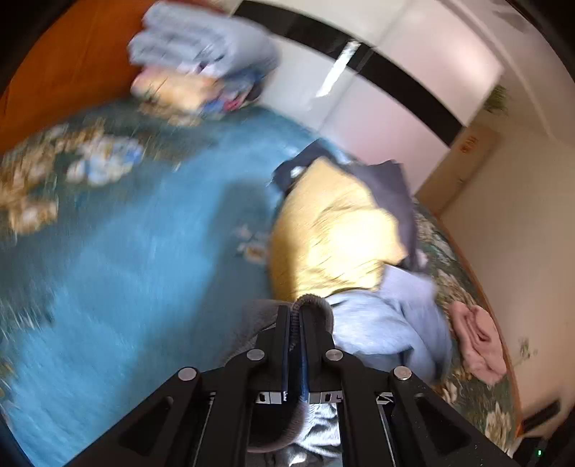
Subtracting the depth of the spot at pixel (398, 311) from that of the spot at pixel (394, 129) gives 108.9 centimeters.
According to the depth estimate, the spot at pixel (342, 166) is 52.0 centimeters from the camera.
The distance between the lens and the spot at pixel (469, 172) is 215.9 centimeters.
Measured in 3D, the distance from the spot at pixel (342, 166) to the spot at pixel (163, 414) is 57.0 centimeters.
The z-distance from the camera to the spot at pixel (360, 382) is 6.0 centimeters.
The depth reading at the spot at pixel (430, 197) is 254.9 centimeters.
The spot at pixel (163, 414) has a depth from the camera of 4.5 centimeters.
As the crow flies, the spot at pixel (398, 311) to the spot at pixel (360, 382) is 29.5 centimeters.
